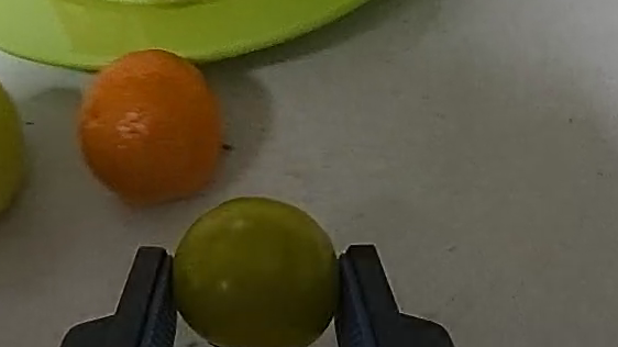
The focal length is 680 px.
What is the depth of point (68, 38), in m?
0.22
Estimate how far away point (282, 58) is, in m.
0.23
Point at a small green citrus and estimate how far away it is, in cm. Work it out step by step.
Location: (257, 273)
Edges: (173, 270), (339, 284)
Span in the image = √((339 − 173)² + (284 − 270)²) = 167 px
Physical span ≈ 2.9 cm
Distance from the camera = focal length × physical span ÷ span in the image = 680 × 2.9 ÷ 167 = 11.8 cm
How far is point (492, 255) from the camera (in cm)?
17.0
